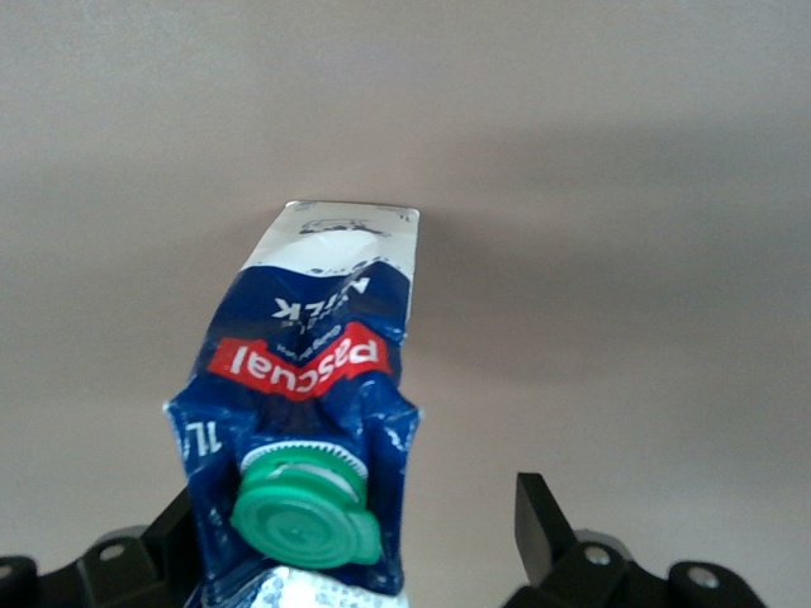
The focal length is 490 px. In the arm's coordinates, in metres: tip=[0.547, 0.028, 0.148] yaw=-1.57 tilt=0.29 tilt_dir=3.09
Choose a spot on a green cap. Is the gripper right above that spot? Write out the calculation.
Green cap: at (306, 519)
Spot straight below the gripper: (376, 484)
Offset right in the picture ≈ -0.011 m
Offset up in the picture ≈ 0.033 m, ignoring height (the point only appears below the landing spot because of the viewpoint)
Picture right, in the arm's axes = (cos(yaw), sin(yaw)) = (cos(-1.57), sin(-1.57)) = (0.001, -1.000)
Picture up, in the arm's axes = (-sin(yaw), cos(yaw)) = (1.000, 0.001)
Move = offset right × picture right + offset up × picture up = -0.011 × (0.001, -1.000) + 0.033 × (1.000, 0.001) = (0.033, 0.011) m
Goal = tip + move = (0.547, 0.028) + (0.033, 0.011) = (0.580, 0.039) m
Length of the move = √(0.033² + 0.011²) = 0.035 m
Lined up (within 0.02 m)? 0.035 ≥ 0.02, so no
